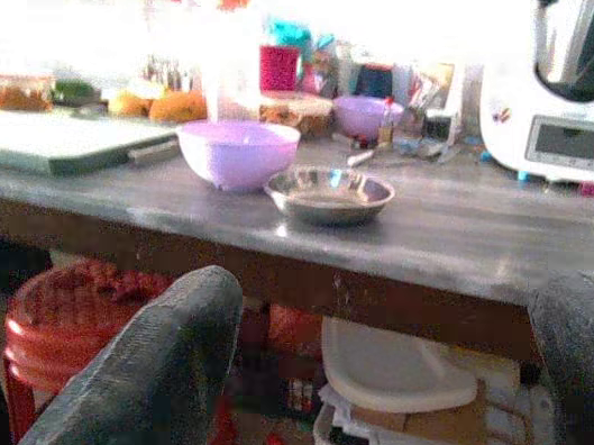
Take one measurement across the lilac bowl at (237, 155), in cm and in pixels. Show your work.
Actual size ≈ 12.7 cm
Edge pixels: (182, 155), (295, 155)
Size in the image = 295 - 182 = 113 px
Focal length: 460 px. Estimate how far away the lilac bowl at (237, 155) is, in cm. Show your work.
Distance from the camera = focal length · actual size / size in the image = 460 · 12.7 / 113 = 51.7 cm
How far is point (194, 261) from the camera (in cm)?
47.1
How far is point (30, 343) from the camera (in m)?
0.687
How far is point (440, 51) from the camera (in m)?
0.943
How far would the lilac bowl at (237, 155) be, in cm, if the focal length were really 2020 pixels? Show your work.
Distance from the camera = focal length · actual size / size in the image = 2020 · 12.7 / 113 = 227.0 cm
